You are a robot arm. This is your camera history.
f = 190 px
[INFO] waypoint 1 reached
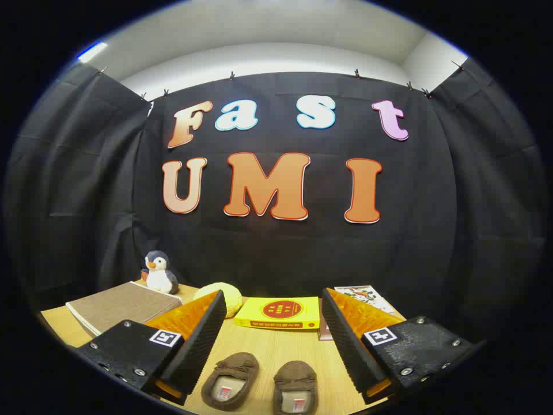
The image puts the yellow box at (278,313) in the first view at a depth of 19in.
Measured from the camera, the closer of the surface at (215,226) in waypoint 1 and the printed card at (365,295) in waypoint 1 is the printed card at (365,295) in waypoint 1.
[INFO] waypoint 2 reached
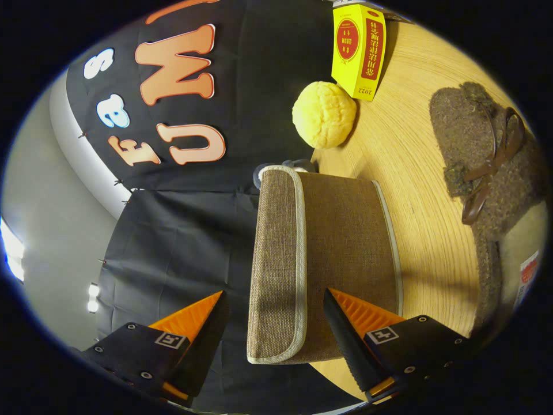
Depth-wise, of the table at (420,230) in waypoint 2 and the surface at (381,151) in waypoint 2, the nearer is the table at (420,230) in waypoint 2.
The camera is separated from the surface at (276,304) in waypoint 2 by 5in.
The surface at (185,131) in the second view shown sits 27in from the camera.
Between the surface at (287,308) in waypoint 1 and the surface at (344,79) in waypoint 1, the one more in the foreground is the surface at (287,308) in waypoint 1.
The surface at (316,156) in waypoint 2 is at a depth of 24in.
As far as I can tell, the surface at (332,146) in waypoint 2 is 14in from the camera.
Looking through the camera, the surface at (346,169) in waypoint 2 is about 15in away.
